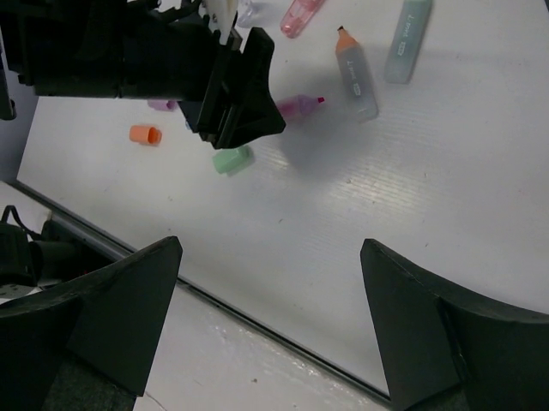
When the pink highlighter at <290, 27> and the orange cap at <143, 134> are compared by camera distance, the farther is the orange cap.
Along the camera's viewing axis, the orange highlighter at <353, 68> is 33 cm out.
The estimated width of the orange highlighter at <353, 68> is 3 cm.
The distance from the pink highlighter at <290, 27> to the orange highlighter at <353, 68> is 10 cm.
